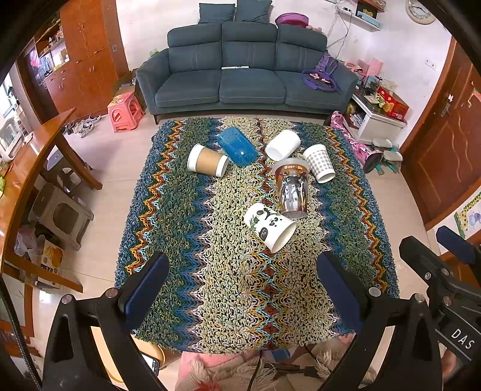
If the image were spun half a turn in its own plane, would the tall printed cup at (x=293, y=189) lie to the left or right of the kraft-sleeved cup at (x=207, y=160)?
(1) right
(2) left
2
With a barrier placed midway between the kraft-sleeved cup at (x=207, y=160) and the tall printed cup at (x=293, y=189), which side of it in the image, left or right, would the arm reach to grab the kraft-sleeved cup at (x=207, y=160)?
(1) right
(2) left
2
